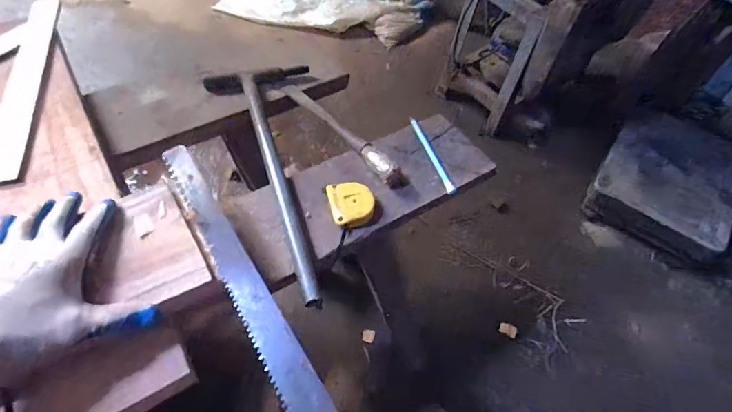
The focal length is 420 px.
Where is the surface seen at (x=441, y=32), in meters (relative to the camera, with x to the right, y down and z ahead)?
(0.273, -0.628, 1.509)

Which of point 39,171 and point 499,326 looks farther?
point 499,326

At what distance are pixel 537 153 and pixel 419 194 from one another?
0.92 m

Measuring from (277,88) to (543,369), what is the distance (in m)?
0.76

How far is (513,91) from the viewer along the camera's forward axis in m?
1.14

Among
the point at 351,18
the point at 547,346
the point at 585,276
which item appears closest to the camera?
the point at 547,346

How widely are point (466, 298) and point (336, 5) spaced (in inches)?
44.99

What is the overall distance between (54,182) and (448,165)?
497 millimetres

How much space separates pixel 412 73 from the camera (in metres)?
1.52

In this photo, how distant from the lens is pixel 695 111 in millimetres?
1238

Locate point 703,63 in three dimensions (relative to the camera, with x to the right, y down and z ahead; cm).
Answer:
(99.2, -42.0, 122.4)

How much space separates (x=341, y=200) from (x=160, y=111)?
32.3 cm

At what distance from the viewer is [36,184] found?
489 mm

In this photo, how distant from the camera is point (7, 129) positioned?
530mm

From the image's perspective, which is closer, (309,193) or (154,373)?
(154,373)

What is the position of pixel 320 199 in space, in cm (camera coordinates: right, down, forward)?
(-5.8, -0.8, 54.0)

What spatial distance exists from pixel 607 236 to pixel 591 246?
0.05m

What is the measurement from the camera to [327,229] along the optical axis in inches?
20.17

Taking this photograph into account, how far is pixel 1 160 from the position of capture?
49.9 cm

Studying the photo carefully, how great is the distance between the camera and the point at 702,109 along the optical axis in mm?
1227

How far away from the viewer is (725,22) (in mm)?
1186

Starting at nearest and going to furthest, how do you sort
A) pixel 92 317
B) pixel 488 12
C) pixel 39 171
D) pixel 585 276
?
pixel 92 317 → pixel 39 171 → pixel 585 276 → pixel 488 12

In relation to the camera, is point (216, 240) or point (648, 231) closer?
point (216, 240)
